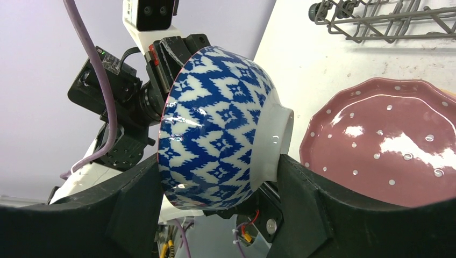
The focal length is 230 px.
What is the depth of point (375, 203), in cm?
7.0
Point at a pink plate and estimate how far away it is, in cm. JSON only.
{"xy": [379, 143], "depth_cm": 28.8}
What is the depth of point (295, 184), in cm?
9.2
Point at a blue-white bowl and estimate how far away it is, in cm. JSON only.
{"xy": [227, 126], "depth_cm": 12.0}
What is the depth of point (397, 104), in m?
0.282
